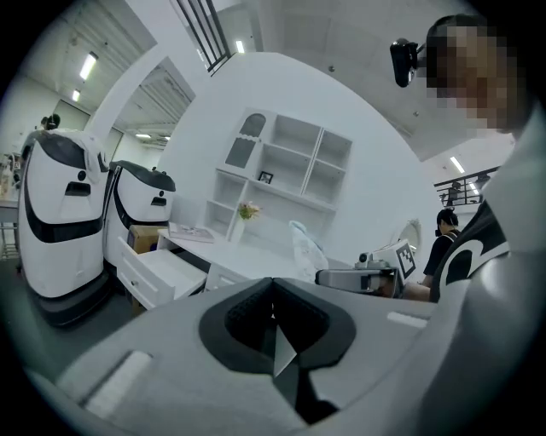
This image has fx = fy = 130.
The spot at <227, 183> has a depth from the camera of 47.6 in.
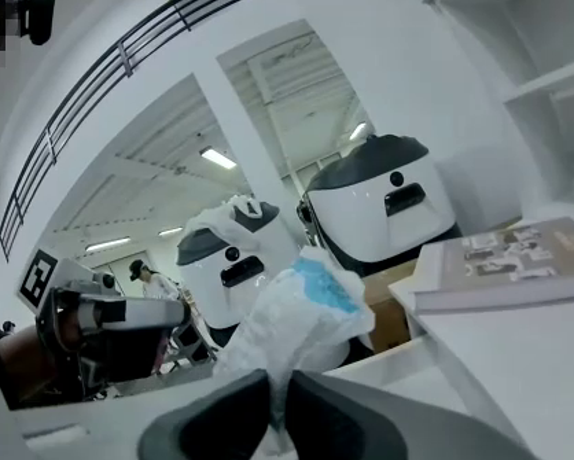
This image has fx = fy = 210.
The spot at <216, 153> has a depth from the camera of 116.9 in.
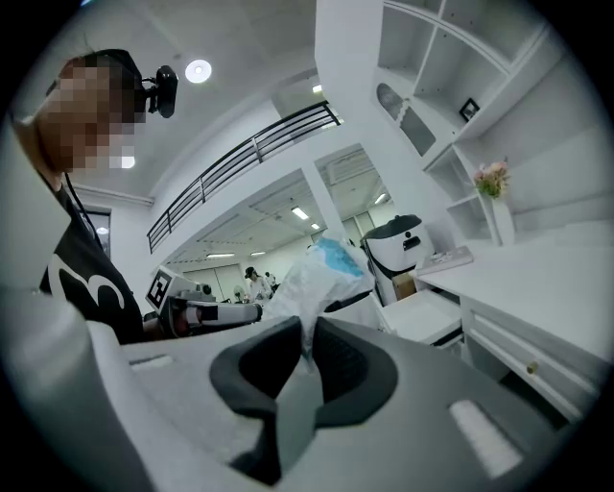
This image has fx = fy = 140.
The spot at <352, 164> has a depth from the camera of 115.5 in.
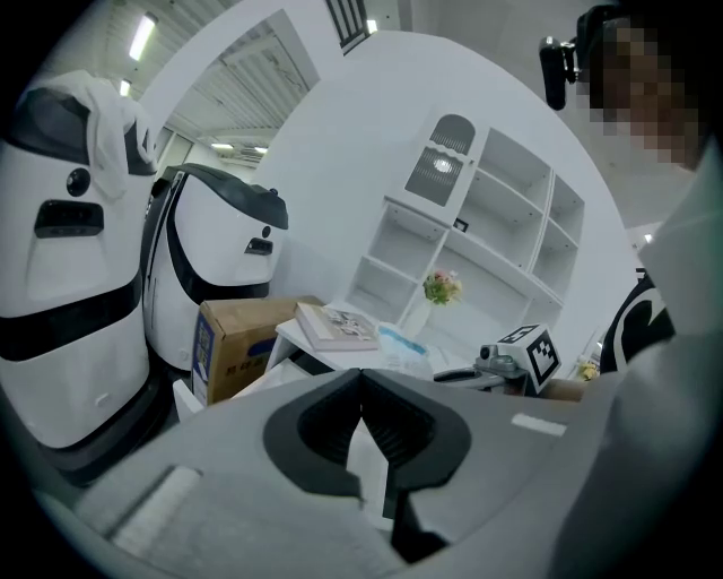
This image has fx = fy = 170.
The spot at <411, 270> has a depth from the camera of 35.5 in.
